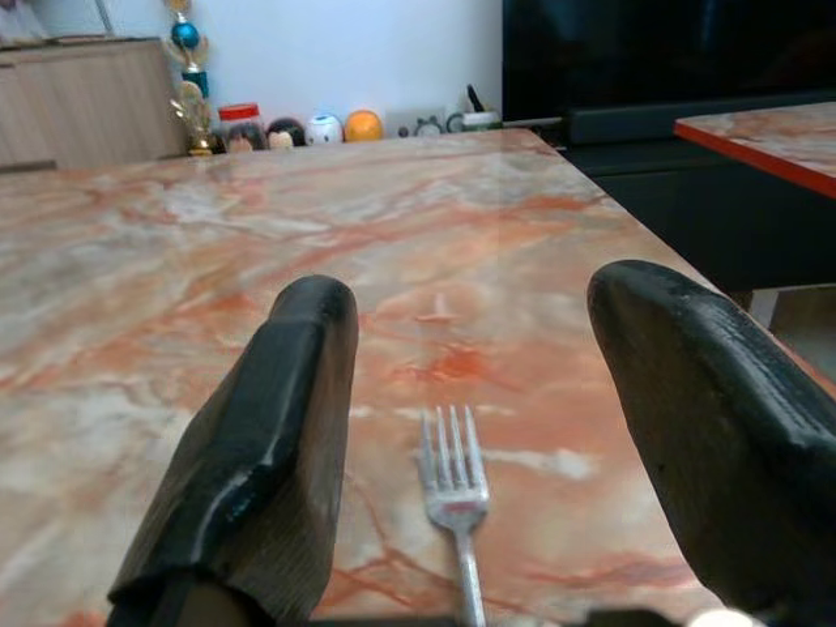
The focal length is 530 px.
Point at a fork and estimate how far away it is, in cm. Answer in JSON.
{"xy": [453, 486], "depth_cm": 20.6}
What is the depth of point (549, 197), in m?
0.523
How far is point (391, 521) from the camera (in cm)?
19.4
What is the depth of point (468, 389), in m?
0.261
